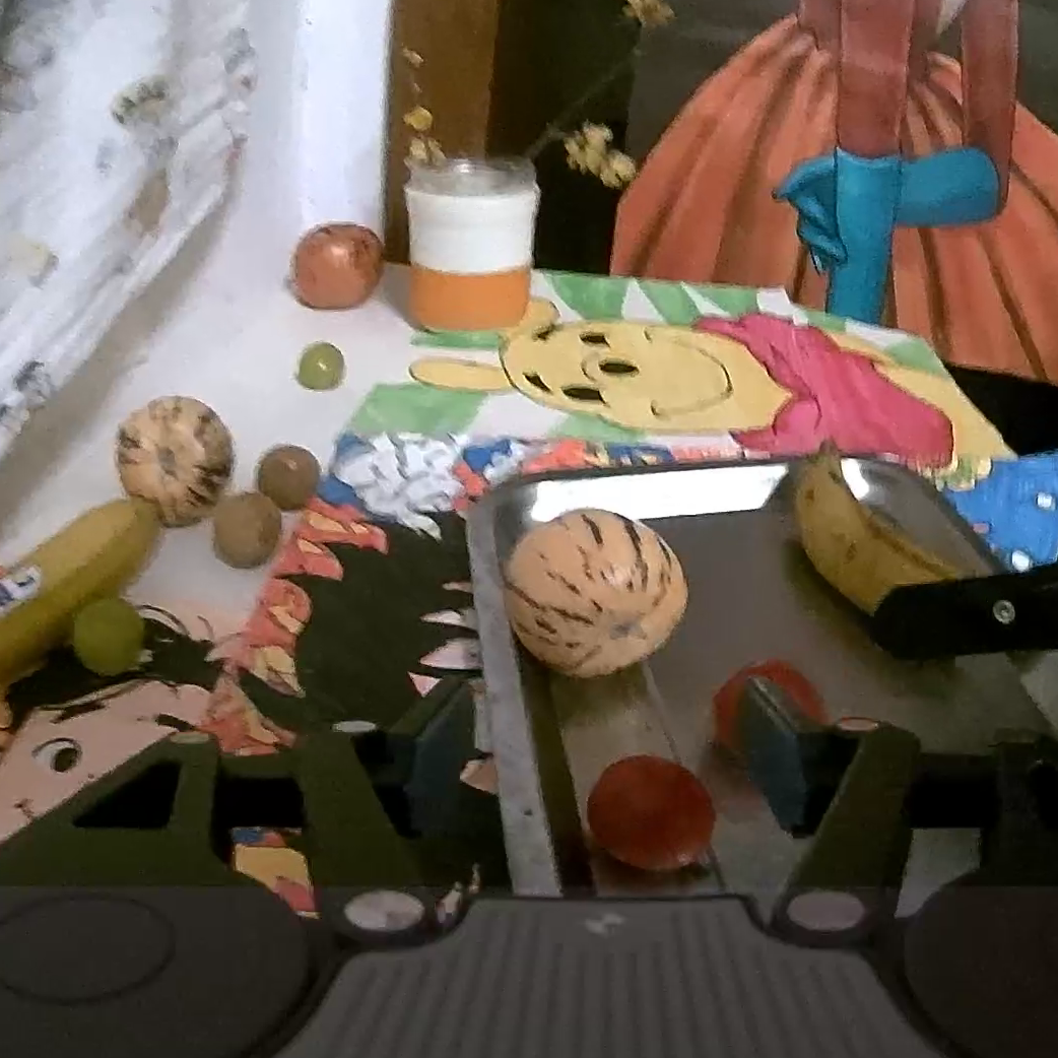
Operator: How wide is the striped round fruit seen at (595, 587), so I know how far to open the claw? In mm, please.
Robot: It measures about 53 mm.
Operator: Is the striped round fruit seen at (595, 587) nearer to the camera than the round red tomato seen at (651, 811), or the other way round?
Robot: Closer: the round red tomato
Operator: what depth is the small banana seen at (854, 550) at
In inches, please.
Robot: 10.5 in.
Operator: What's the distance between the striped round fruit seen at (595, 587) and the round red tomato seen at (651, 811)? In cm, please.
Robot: Around 6.7 cm, point to point.
